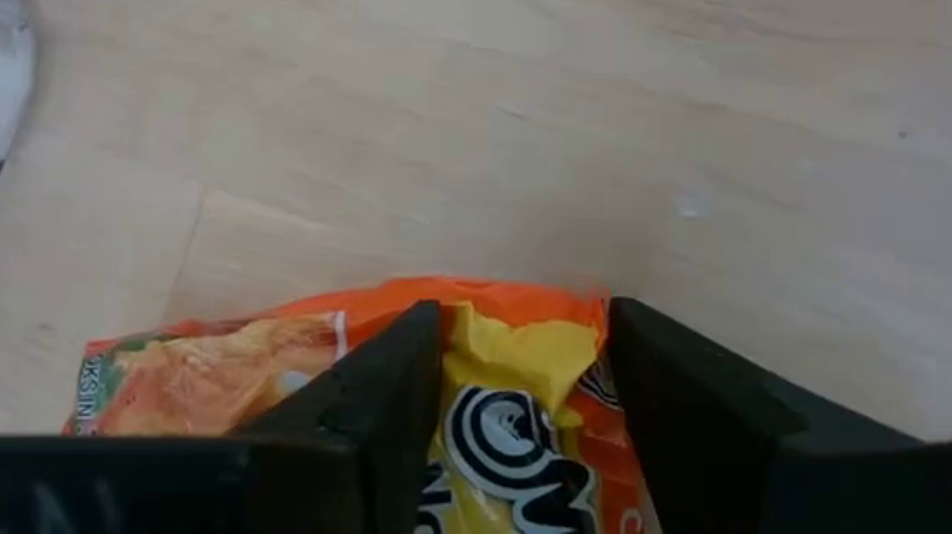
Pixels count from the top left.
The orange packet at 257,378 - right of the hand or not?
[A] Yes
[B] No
B
